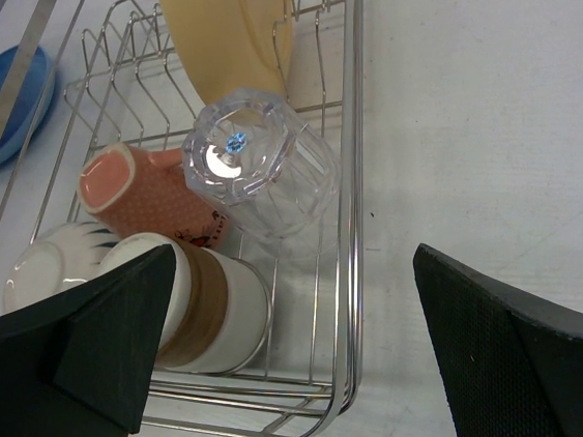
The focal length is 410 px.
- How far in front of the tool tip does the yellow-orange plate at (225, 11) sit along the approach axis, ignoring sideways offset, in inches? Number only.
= 5.1
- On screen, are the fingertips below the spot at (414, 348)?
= No
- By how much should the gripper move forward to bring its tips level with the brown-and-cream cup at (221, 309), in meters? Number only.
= 0.010
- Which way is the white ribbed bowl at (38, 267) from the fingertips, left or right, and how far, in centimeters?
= 18.0 to the left
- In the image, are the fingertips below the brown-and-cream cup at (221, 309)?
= No
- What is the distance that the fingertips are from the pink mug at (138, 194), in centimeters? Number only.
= 12.8
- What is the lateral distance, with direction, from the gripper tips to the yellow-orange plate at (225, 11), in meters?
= 0.036 to the left
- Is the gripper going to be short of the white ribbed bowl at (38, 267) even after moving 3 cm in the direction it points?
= Yes
